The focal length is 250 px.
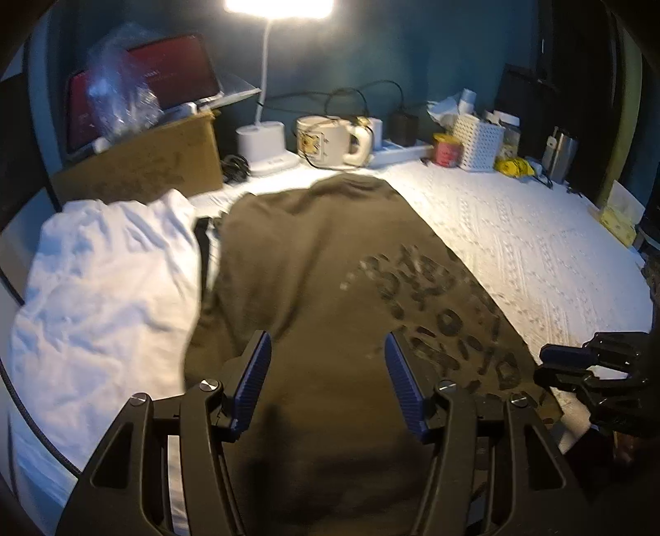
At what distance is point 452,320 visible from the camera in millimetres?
187

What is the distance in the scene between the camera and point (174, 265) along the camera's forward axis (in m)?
0.21

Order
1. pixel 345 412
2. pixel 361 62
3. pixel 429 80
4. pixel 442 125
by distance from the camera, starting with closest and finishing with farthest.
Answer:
pixel 345 412
pixel 361 62
pixel 429 80
pixel 442 125

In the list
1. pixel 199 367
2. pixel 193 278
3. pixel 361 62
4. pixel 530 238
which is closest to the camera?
pixel 199 367

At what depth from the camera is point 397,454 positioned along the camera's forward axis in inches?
4.27

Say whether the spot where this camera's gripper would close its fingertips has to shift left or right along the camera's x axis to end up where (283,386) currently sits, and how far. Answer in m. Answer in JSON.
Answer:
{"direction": "left", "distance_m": 0.026}

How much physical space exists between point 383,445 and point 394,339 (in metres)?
0.06

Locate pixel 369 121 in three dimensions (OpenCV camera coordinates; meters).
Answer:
(0.071, -0.259, 0.376)

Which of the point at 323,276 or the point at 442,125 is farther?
the point at 442,125

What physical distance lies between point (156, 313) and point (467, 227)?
366 millimetres

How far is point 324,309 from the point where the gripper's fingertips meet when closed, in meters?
0.06

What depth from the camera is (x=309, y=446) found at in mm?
108

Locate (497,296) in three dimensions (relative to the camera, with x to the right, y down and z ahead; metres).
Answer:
(0.174, 0.025, 0.218)

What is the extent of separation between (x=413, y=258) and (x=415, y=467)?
183mm

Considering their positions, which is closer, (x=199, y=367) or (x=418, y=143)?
(x=199, y=367)

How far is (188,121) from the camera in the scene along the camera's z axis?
0.836 feet

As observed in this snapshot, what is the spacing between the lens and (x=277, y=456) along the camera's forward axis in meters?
0.10

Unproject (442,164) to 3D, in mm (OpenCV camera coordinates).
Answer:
(237, -223, 452)

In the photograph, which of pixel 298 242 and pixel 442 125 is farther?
pixel 442 125

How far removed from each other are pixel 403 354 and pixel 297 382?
7.3 centimetres

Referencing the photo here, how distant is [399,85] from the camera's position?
1.260 ft

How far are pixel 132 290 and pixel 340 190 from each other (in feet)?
0.85

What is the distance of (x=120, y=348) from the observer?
14.2 cm

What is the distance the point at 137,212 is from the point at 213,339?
0.679 feet

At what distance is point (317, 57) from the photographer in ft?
1.09

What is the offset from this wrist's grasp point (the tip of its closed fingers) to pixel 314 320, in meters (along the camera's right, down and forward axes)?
(-0.010, 0.000, 0.052)

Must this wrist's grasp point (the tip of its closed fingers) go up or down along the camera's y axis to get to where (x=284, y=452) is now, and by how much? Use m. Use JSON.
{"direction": "down", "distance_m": 0.057}
